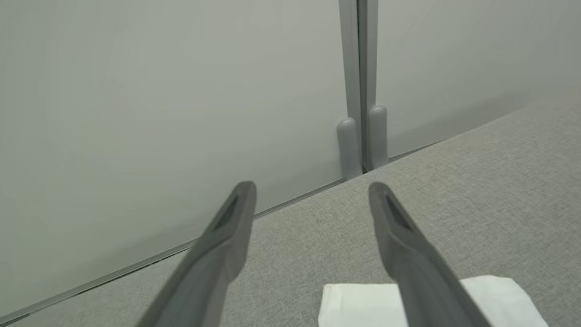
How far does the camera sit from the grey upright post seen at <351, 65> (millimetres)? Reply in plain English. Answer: The grey upright post seen at <351, 65> has a depth from the camera of 465 millimeters.
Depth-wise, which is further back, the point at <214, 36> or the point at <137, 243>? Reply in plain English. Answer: Out of the point at <214, 36> and the point at <137, 243>, the one further from the camera is the point at <137, 243>.
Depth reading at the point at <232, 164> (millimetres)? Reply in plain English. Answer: The point at <232, 164> appears at a camera distance of 531 millimeters.
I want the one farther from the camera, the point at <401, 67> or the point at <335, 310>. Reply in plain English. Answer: Checking the point at <401, 67> against the point at <335, 310>, the farther from the camera turns out to be the point at <401, 67>.
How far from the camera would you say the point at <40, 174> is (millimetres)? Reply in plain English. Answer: The point at <40, 174> is at a depth of 455 millimeters.
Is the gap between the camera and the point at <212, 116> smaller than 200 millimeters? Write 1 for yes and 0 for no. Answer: 0
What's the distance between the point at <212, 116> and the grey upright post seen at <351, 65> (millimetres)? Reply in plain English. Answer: Between the point at <212, 116> and the grey upright post seen at <351, 65>, the distance is 231 millimeters.
